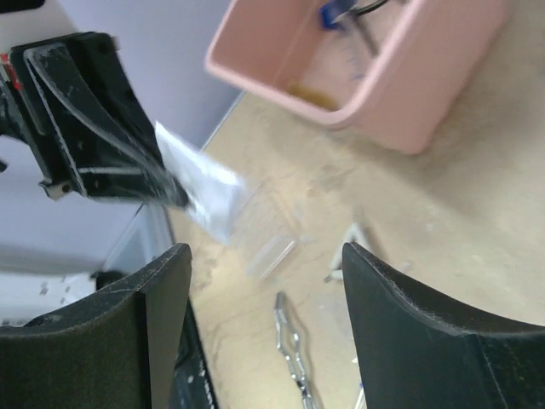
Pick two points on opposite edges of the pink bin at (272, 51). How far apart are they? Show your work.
Actual span ~ 26.8 cm
Edge pixels: (218, 77), (468, 77)
Span in pixels = 468 - 218 = 250 px
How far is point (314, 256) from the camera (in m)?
0.459
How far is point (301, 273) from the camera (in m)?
0.468
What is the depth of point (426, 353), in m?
0.069
